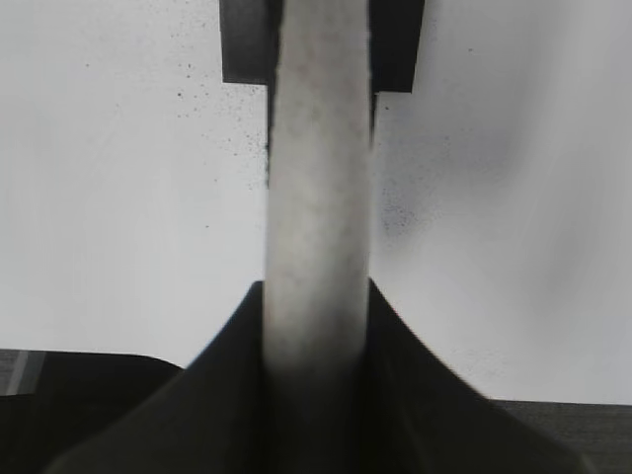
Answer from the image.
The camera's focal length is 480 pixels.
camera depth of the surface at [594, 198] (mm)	230
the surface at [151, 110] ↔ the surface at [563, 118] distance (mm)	178
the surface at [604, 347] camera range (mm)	278
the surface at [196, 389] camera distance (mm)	75
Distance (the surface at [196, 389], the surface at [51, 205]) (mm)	199
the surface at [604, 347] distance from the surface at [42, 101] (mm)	315
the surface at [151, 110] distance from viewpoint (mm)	212
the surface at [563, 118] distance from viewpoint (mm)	211
